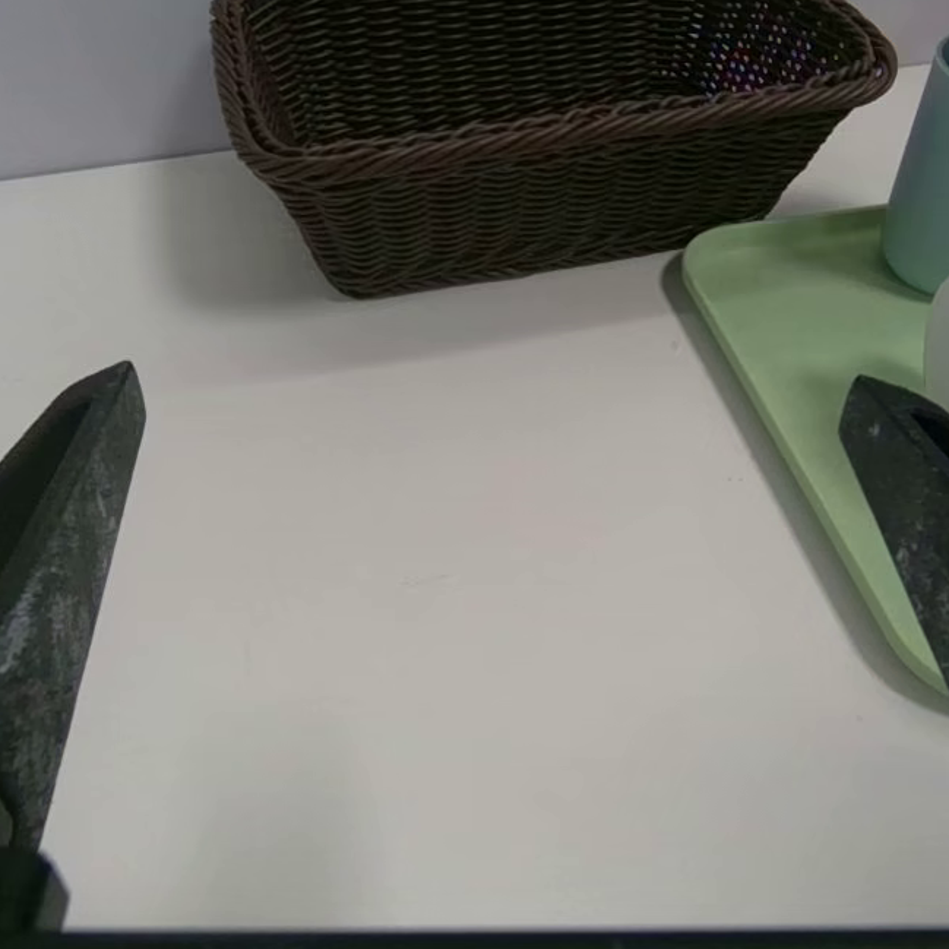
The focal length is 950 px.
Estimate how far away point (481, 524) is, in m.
0.368
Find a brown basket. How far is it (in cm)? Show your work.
Pixel: (525, 161)
Opposite edges: (233, 144), (892, 51)
Size in the image = sqrt((892 - 233)**2 + (144 - 51)**2) = 666 px
Real size ~ 29.0 cm
Depth = focal length * real size / size in the image = 950 * 29.0 / 666 = 41.4 cm
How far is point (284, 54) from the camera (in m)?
0.510
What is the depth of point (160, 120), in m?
0.562
